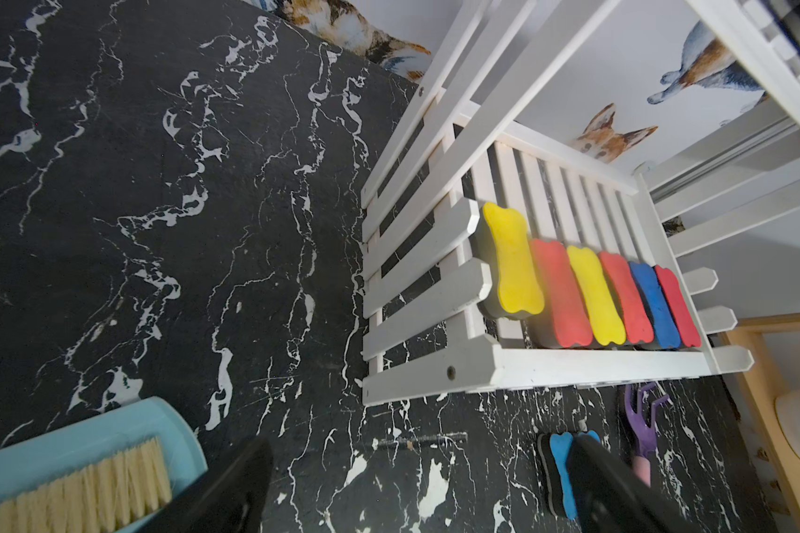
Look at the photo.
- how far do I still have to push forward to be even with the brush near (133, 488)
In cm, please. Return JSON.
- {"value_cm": 4.8}
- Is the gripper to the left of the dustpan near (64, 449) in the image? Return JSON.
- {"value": false}
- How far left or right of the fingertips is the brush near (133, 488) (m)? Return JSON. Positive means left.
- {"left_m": 0.168}
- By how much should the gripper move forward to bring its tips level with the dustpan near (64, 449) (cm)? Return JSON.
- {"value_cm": 5.5}
